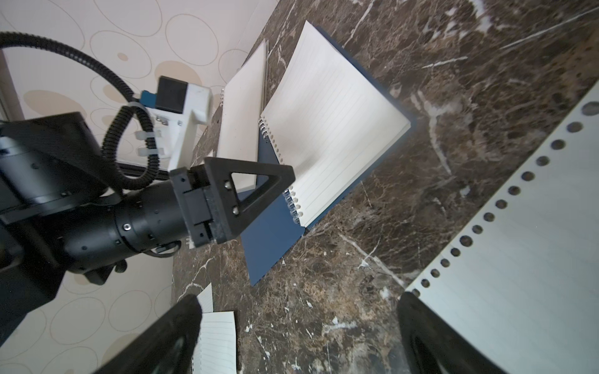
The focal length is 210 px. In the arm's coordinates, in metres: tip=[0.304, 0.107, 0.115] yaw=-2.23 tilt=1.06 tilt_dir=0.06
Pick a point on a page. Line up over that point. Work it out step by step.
Page: at (244, 88)
Spot straight below the gripper: (403, 280)
Offset right in the image ≈ -0.272 m
Offset up in the image ≈ 0.309 m
Image right, in the arm's axes = (cos(yaw), sin(yaw)) = (cos(-2.23), sin(-2.23)) = (-0.612, -0.790)
Image up, in the arm's axes = (-sin(yaw), cos(yaw)) = (0.790, -0.612)
Move = offset right × image right + offset up × image up = -0.272 × (-0.612, -0.790) + 0.309 × (0.790, -0.612) = (0.411, 0.026) m
New position = tip + move = (0.304, 0.107) + (0.411, 0.026) = (0.715, 0.133) m
Length of the move = √(0.411² + 0.026²) = 0.412 m
Lined up before the move (within 0.02 m)? 0.412 ≥ 0.02, so no
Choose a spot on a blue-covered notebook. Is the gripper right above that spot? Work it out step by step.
Blue-covered notebook: at (333, 122)
Spot straight below the gripper: (403, 280)
Offset right in the image ≈ -0.057 m
Offset up in the image ≈ 0.149 m
Image right, in the arm's axes = (cos(yaw), sin(yaw)) = (cos(-2.23), sin(-2.23)) = (-0.612, -0.790)
Image up, in the arm's axes = (-sin(yaw), cos(yaw)) = (0.790, -0.612)
Move = offset right × image right + offset up × image up = -0.057 × (-0.612, -0.790) + 0.149 × (0.790, -0.612) = (0.153, -0.046) m
New position = tip + move = (0.304, 0.107) + (0.153, -0.046) = (0.457, 0.061) m
Length of the move = √(0.153² + (-0.046)²) = 0.160 m
Lined up (within 0.02 m)? 0.160 ≥ 0.02, so no
